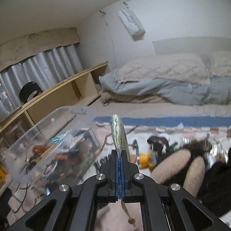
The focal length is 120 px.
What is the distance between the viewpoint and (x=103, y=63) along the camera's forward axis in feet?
4.059

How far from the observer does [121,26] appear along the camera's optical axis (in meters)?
0.966

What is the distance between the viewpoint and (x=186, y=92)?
597mm

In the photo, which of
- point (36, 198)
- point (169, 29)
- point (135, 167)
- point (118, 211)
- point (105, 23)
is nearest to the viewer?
point (135, 167)

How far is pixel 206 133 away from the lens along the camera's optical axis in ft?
1.131

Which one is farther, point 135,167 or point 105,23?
point 105,23

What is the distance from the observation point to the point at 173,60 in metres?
0.676

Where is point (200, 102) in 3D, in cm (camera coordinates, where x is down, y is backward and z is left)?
(-8.2, -55.5, -49.1)

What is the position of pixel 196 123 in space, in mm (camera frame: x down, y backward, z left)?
(28, -423, -351)

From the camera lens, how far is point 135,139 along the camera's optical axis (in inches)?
19.45

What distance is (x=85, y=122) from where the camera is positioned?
1.268ft

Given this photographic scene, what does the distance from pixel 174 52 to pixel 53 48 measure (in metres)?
1.223

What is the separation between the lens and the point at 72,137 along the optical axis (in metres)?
0.364

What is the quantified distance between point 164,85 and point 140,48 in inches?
23.98

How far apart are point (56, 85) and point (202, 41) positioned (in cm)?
129.5

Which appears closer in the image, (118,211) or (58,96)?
(118,211)

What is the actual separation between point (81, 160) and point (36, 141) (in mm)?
241
